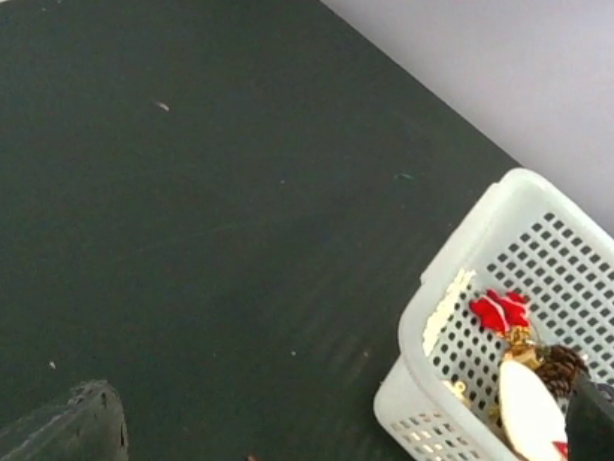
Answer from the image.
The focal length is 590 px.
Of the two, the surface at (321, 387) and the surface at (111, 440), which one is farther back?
The surface at (321, 387)
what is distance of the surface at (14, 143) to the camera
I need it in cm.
39.5 centimeters
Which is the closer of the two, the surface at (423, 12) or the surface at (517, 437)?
The surface at (517, 437)
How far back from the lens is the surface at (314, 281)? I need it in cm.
44.5 centimeters
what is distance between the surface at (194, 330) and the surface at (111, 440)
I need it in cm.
28.9 centimeters
